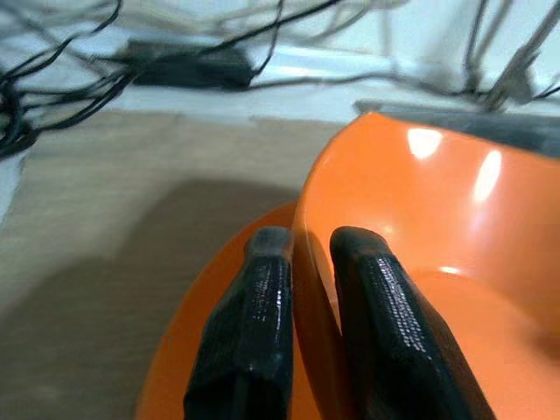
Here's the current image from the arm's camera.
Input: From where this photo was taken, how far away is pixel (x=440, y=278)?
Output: 19.6 centimeters from the camera.
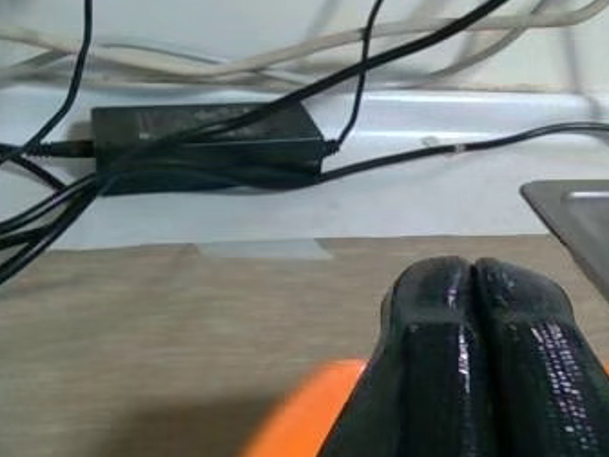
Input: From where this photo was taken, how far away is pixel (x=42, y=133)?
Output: 45.2 centimeters from the camera.
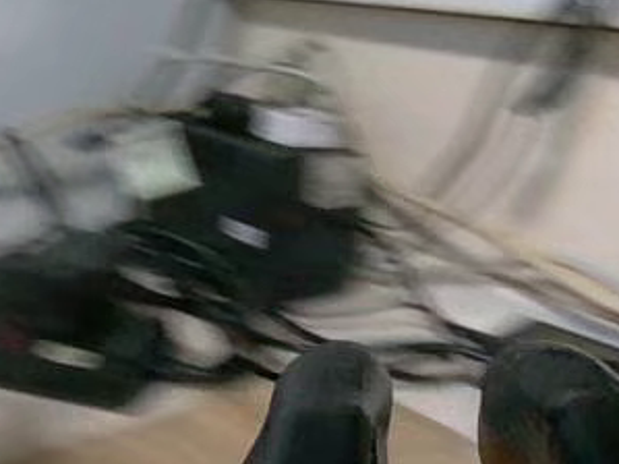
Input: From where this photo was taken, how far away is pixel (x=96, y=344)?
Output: 43.8 centimeters from the camera.
